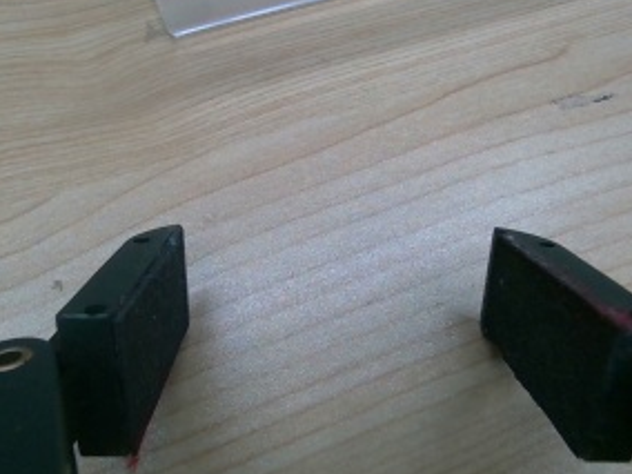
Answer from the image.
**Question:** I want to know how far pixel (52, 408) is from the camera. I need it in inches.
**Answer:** Maybe 2.2 in.

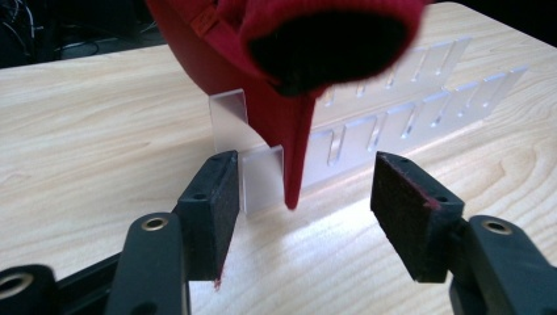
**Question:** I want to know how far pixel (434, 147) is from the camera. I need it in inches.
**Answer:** Maybe 14.0 in.

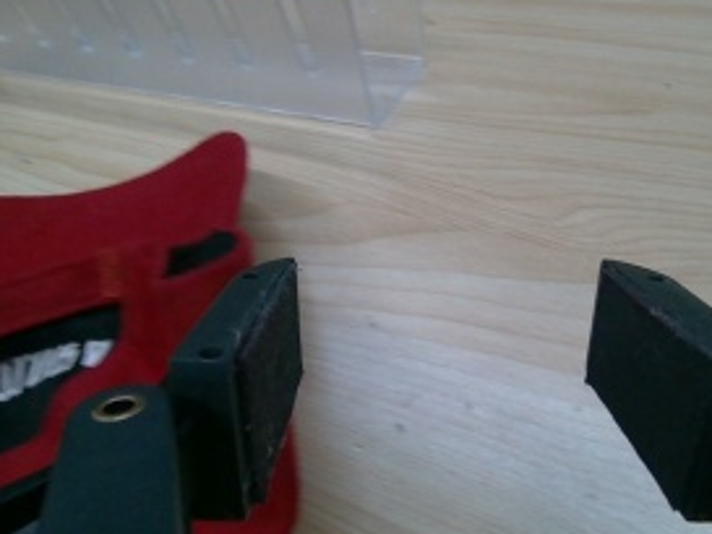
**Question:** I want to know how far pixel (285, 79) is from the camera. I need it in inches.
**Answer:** Maybe 11.3 in.

